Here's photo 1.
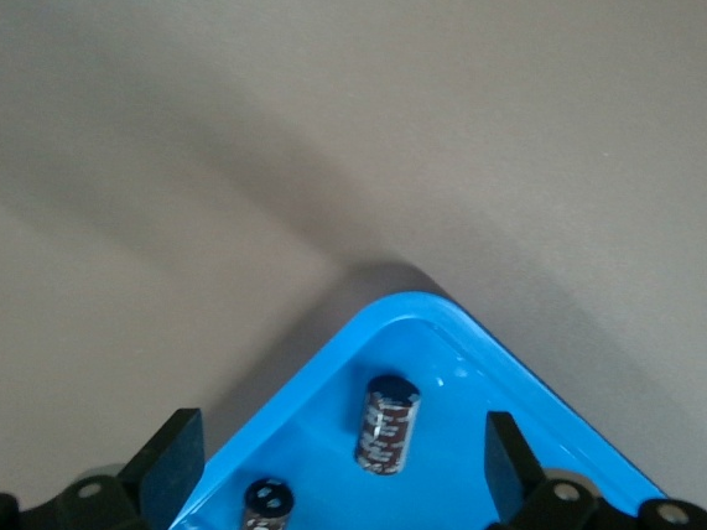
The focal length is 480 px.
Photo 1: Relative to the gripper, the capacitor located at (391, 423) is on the right.
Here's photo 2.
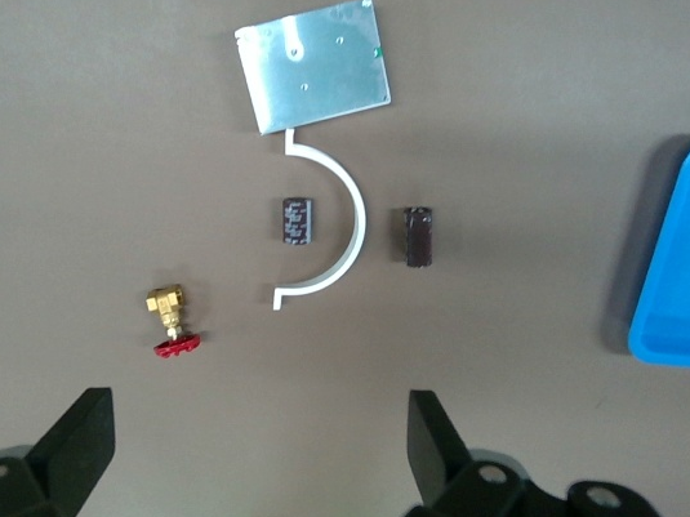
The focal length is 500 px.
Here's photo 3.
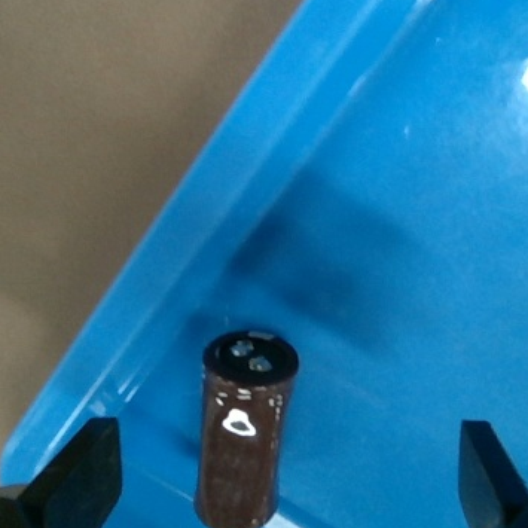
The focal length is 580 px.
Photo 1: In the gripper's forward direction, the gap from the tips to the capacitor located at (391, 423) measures eight centimetres.
